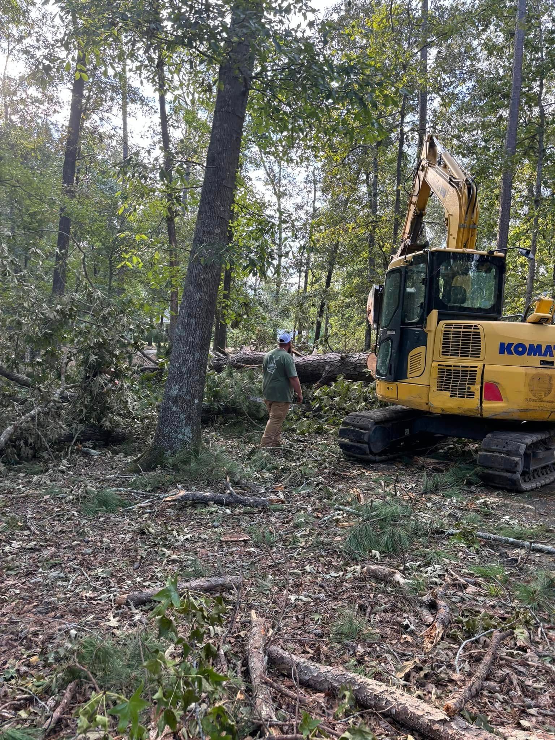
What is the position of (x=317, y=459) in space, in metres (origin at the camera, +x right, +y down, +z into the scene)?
(0.60, 1.34, 7.50)

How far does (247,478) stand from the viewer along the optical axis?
618 centimetres

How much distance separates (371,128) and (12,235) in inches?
251

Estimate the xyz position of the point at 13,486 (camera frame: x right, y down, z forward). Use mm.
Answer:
(-3193, 1414, 6062)

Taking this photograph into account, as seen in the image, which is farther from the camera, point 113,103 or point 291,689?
point 113,103

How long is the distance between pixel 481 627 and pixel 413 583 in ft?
2.01

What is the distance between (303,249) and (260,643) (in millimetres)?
5009

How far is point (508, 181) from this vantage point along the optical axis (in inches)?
444

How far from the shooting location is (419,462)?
301 inches

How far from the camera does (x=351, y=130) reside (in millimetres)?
6641

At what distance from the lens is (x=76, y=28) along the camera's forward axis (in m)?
6.02

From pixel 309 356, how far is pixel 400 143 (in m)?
8.13

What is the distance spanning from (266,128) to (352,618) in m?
6.59

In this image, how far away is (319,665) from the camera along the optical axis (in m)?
2.64

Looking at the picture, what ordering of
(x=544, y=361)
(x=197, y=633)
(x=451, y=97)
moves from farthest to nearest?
(x=451, y=97)
(x=544, y=361)
(x=197, y=633)

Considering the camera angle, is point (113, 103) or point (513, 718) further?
point (113, 103)

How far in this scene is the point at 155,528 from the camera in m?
4.78

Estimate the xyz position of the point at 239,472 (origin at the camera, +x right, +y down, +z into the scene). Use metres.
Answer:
(-0.47, 1.27, 6.21)

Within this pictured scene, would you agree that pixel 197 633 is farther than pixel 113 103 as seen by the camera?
No

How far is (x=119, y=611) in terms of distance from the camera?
329cm

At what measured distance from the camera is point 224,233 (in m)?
6.45

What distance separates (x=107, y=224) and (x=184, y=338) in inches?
578

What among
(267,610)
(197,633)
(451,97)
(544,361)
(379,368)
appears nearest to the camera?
(197,633)
